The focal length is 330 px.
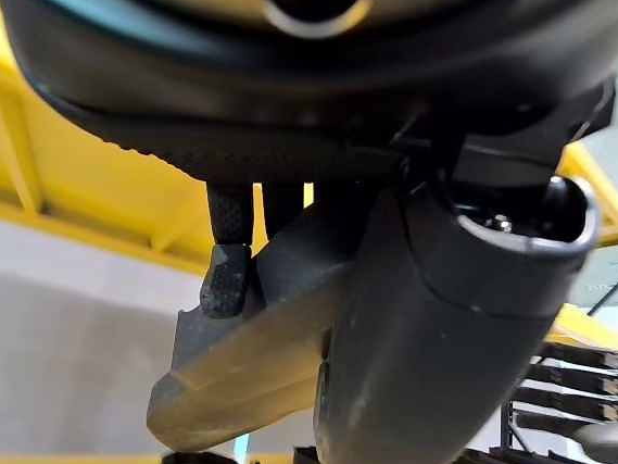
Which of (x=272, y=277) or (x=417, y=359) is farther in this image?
(x=272, y=277)

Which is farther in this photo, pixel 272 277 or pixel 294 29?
pixel 272 277

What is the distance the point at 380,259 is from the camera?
0.07 m

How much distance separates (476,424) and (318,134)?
0.237ft

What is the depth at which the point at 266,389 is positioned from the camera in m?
0.14

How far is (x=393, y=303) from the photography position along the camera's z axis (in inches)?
2.72

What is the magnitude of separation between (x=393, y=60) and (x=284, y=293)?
70 millimetres

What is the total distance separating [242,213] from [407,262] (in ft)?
0.24

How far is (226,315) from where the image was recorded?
0.11m

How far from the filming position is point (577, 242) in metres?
0.06

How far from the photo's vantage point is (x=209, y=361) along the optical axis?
13.0 cm

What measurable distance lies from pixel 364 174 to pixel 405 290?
1.03 inches

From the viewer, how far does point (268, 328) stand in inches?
4.31

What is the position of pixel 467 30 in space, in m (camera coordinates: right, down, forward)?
(0.023, -0.029, 0.049)

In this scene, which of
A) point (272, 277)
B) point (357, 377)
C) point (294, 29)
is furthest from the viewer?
point (272, 277)

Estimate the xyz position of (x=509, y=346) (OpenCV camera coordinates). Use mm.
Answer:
(38, 22, 61)

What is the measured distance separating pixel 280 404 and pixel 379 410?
0.08 meters

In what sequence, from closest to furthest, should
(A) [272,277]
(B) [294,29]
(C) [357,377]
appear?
(B) [294,29], (C) [357,377], (A) [272,277]

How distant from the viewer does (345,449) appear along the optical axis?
9.0cm

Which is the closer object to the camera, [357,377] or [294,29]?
[294,29]

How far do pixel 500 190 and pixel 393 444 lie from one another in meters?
0.07

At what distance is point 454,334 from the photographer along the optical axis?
0.06 m

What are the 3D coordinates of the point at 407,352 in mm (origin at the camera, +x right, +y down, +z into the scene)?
(20, 25, 66)
